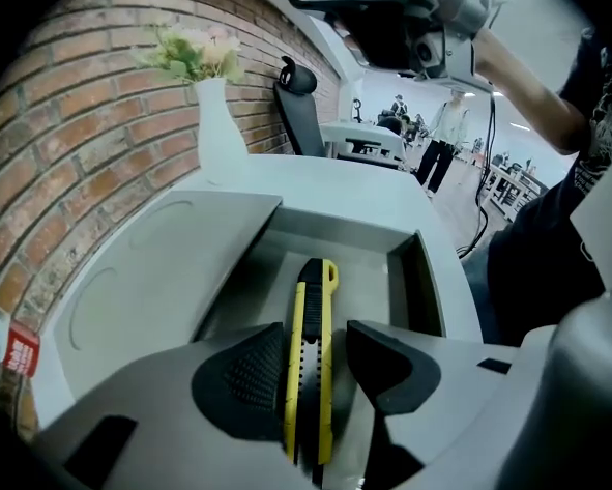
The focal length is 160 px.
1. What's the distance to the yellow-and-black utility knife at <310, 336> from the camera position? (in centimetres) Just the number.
8.9
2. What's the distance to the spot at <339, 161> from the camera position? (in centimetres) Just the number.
40.0
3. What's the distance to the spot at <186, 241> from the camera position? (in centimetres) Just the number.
10.9
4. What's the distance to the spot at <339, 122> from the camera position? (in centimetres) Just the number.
156.8
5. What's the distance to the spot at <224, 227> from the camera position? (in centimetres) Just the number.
12.0
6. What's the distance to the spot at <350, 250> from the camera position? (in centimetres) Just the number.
16.2
